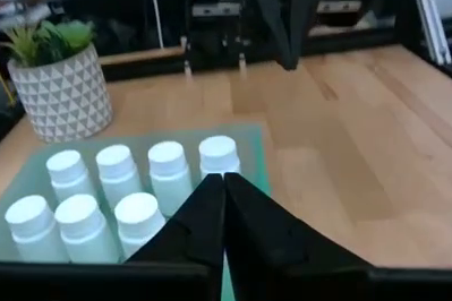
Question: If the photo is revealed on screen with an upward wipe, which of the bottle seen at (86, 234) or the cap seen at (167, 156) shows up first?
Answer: the bottle

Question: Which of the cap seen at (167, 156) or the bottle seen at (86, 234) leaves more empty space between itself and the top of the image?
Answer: the bottle

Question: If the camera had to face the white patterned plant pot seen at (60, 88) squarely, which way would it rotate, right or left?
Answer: left

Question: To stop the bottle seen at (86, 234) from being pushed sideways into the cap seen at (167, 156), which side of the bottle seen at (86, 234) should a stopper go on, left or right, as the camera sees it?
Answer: right

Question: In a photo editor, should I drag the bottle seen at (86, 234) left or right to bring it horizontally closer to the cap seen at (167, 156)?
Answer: right

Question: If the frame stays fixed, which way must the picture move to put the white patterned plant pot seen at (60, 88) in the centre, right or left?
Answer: right

